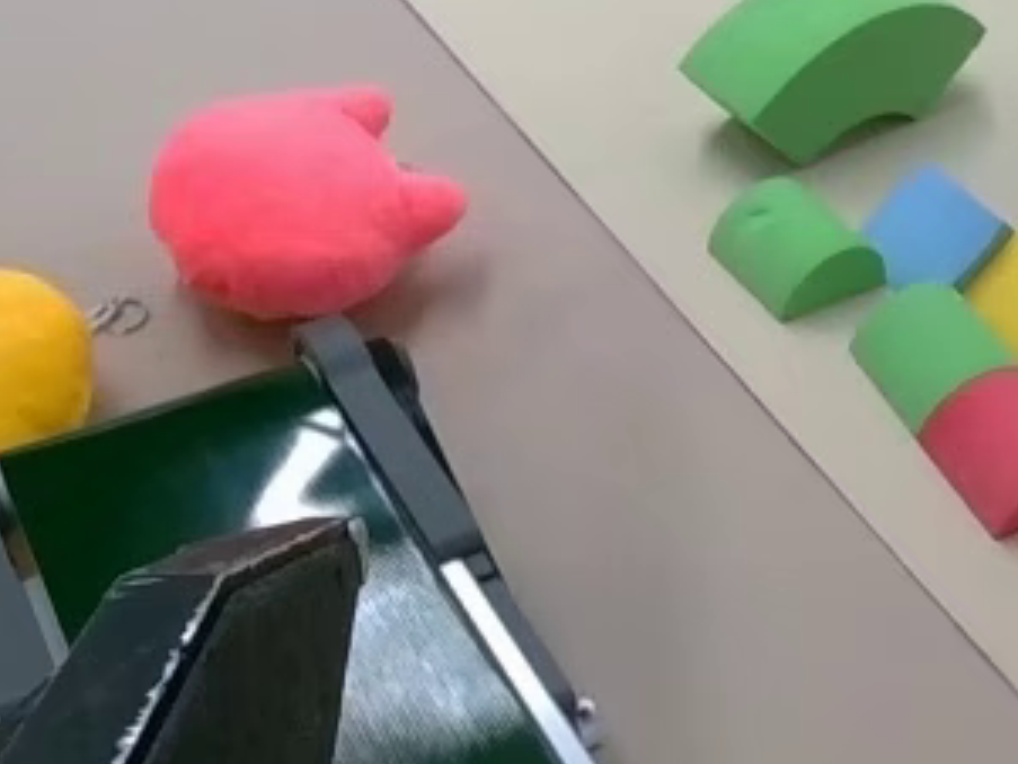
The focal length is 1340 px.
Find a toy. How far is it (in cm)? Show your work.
Pixel: (292, 214)
Opposite edges: (219, 106), (373, 295)
Apparent size = sqrt((373 - 219)^2 + (295 - 106)^2) = 244 px
Physical size ≈ 8.3 cm
Distance = focal length * physical size / apparent size = 1340 * 8.3 / 244 = 45.6 cm
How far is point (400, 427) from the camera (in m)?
0.356
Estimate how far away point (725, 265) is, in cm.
51.5
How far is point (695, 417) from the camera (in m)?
0.464
